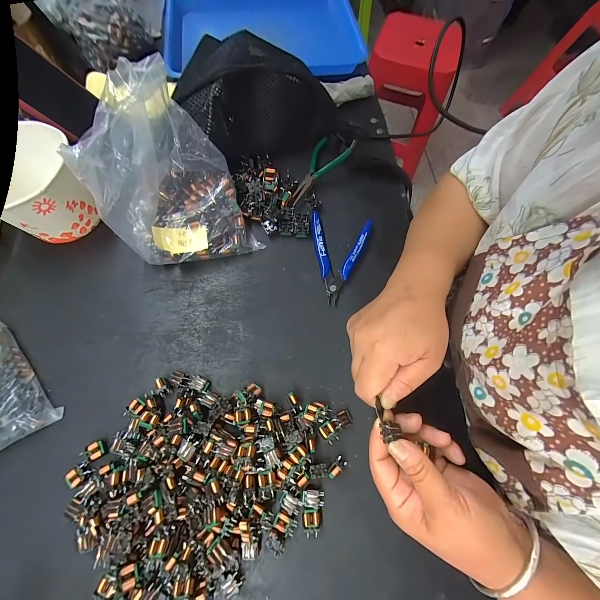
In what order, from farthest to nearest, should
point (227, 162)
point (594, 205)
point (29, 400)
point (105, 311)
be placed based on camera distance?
point (227, 162) → point (105, 311) → point (29, 400) → point (594, 205)

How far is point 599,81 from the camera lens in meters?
0.18

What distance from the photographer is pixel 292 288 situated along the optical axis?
1.097 ft

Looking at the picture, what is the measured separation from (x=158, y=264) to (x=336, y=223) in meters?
0.23

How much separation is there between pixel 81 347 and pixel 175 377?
0.383ft

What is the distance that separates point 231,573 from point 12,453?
0.775 ft

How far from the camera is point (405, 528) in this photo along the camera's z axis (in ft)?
0.67

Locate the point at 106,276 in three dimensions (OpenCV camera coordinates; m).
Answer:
(-0.234, -0.028, 0.331)

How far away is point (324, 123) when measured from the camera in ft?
1.26

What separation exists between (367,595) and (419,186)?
136.7cm

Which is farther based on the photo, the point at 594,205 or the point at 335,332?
the point at 335,332

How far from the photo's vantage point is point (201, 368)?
0.30 m

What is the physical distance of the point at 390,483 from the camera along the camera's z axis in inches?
8.41

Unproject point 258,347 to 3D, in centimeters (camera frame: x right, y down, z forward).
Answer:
(-4.7, 5.3, 30.9)

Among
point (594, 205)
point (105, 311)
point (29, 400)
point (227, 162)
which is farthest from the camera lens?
point (227, 162)

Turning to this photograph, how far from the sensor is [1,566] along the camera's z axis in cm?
23.7

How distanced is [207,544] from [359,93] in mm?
583

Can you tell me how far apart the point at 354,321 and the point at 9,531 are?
0.36 metres

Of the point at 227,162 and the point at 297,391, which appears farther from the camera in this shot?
the point at 227,162

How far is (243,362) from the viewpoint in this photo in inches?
11.90

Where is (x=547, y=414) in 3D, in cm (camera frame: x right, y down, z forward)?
(15.2, 7.0, 16.8)

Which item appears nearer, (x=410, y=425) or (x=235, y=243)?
(x=410, y=425)

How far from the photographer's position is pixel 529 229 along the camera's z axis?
0.714ft
